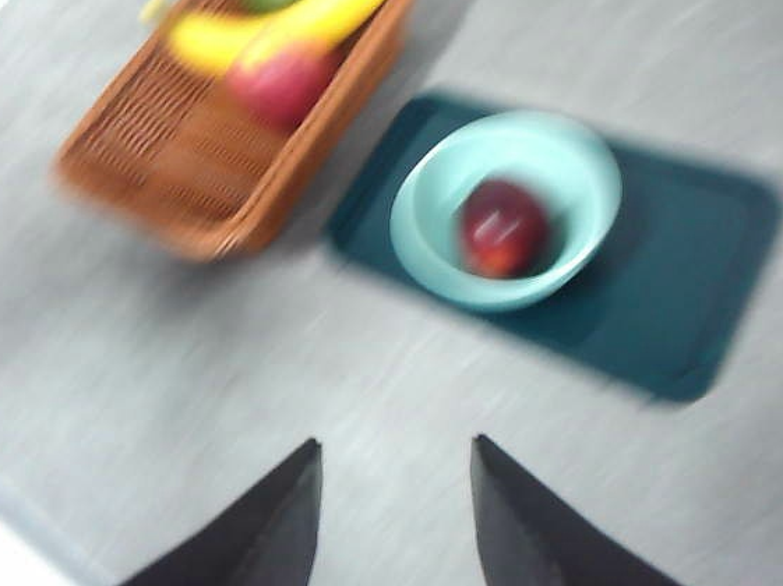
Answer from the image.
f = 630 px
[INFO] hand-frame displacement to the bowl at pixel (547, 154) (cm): right: 9.6, up: 1.8, forward: 29.9
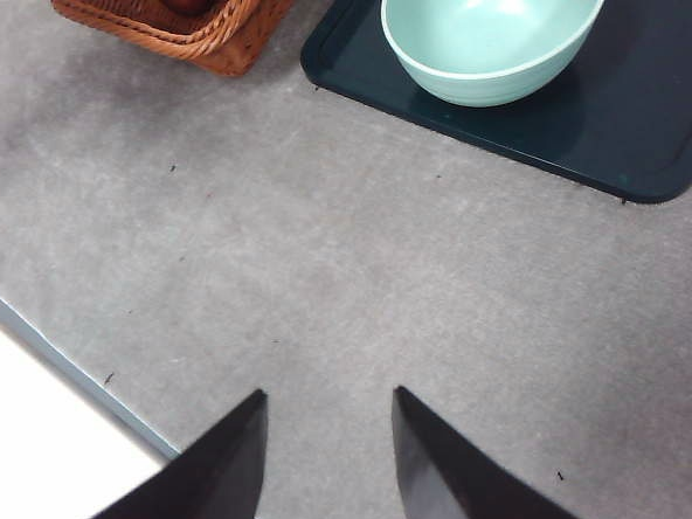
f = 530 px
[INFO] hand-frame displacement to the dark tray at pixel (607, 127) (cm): right: 16.0, up: 4.3, forward: 20.9
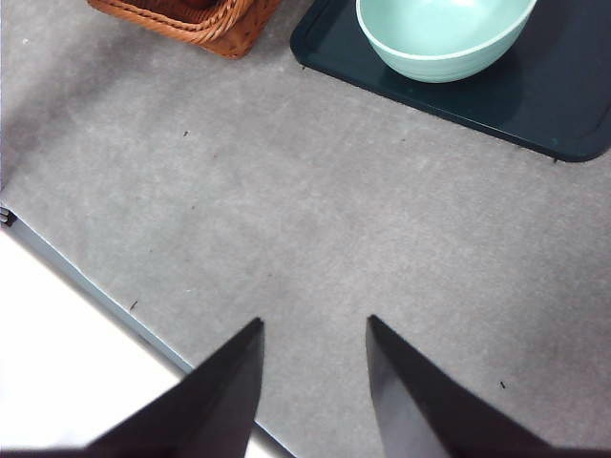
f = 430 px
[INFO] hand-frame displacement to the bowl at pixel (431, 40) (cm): right: 9.4, up: 8.7, forward: 27.0
